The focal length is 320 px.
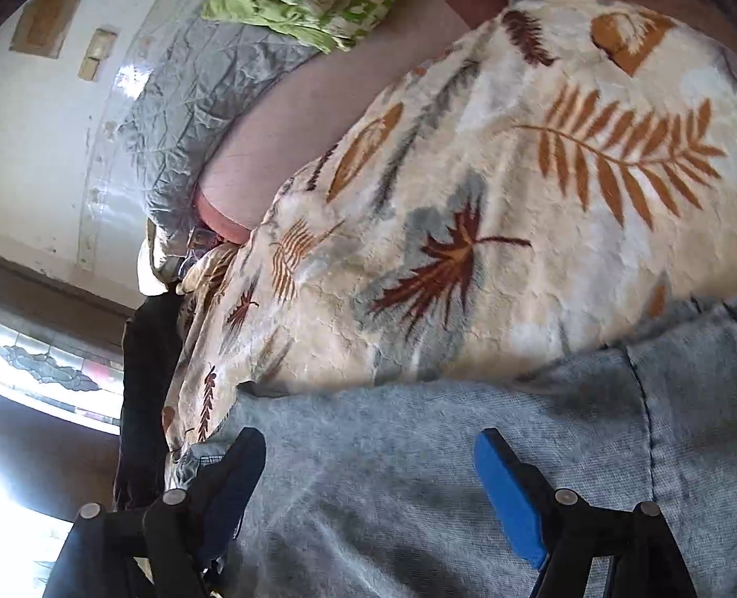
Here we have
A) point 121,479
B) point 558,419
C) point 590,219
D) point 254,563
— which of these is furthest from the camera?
point 121,479

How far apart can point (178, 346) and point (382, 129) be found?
0.74 m

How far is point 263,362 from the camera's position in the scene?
37.5 centimetres

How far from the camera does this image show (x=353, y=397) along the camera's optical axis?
216mm

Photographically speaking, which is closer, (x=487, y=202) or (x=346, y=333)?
(x=487, y=202)

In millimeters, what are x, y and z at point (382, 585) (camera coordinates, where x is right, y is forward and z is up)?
(9, 126, -157)

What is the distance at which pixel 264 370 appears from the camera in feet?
1.20

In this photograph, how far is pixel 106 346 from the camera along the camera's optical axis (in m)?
1.07

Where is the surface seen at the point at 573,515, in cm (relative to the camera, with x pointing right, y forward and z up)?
(5.3, 5.5, -5.2)

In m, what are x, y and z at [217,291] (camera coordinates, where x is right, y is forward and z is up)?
(-0.343, 0.681, 0.025)

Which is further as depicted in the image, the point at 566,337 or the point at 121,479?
the point at 121,479

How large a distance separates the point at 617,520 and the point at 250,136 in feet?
2.26

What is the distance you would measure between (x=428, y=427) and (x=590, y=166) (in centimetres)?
19.4

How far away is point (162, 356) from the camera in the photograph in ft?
2.44

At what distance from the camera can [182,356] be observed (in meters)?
0.65

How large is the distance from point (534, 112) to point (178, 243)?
0.82m

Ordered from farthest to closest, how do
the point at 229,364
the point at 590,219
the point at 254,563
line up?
the point at 229,364
the point at 254,563
the point at 590,219

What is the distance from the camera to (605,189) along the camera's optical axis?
14.7 cm

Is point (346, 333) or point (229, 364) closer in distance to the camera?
point (346, 333)

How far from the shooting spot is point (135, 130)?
0.59 metres

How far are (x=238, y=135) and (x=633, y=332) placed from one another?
0.67m

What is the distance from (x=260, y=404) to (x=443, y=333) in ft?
0.66

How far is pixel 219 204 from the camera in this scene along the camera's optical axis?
0.65 m
